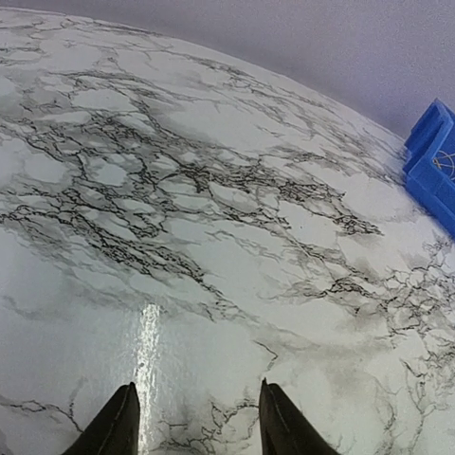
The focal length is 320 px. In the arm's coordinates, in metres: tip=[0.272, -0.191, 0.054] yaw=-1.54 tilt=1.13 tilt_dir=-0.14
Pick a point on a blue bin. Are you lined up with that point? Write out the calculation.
Blue bin: at (452, 199)
Going straight down, the gripper lands at: (163, 414)
Gap right in the image ≈ 0.349 m
Gap up in the image ≈ 0.214 m
Image right, in the arm's axes = (cos(yaw), sin(yaw)) = (cos(-1.54), sin(-1.54)) = (0.031, -1.000)
Image up, in the arm's axes = (-sin(yaw), cos(yaw)) = (1.000, 0.031)
Move = gap right * image right + gap up * image up = 0.349 * (0.031, -1.000) + 0.214 * (1.000, 0.031) = (0.225, -0.342) m
New position = tip + move = (0.272, -0.191) + (0.225, -0.342) = (0.497, -0.533) m
Distance to move = sqrt(0.225^2 + (-0.342)^2) = 0.409 m
Lined up (within 0.02 m)? 0.409 >= 0.02, so no
